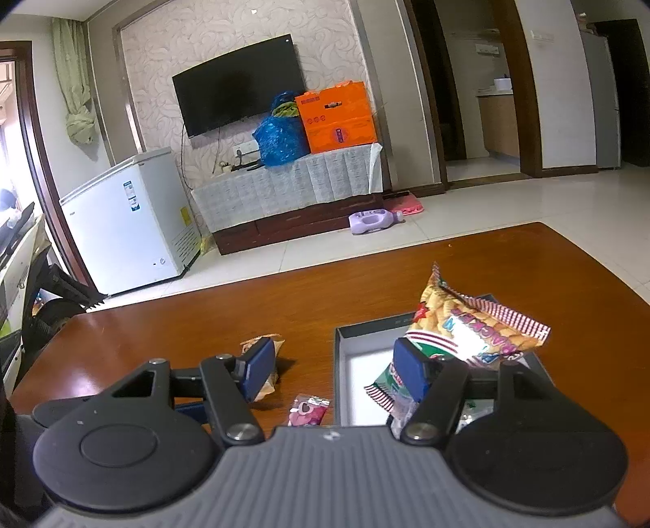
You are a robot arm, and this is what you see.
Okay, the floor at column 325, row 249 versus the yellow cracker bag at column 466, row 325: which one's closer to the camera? The yellow cracker bag
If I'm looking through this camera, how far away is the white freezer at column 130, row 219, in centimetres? 166 cm
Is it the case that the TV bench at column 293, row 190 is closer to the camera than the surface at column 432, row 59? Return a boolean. True
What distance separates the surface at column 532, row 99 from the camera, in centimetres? 183 cm
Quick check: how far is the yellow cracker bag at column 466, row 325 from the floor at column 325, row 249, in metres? 1.50 m
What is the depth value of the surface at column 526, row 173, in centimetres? 229 cm
